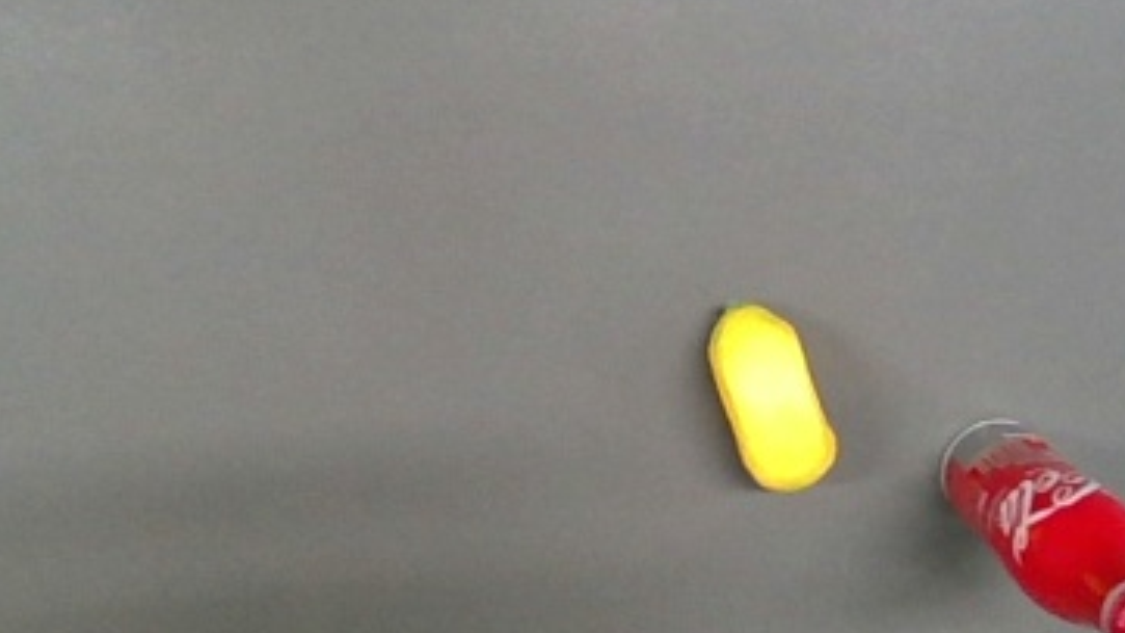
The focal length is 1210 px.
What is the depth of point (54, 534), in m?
0.573
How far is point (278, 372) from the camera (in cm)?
56.1
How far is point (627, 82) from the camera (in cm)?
54.1
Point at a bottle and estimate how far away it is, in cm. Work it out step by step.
Position in the image: (1073, 544)
Edge pixels: (1035, 601), (1117, 499)
Span in the image = √((1117 - 1035)² + (601 - 499)²) = 131 px
Real span ≈ 5.1 cm
Distance = focal length × real span / span in the image = 1210 × 5.1 / 131 = 47.1 cm
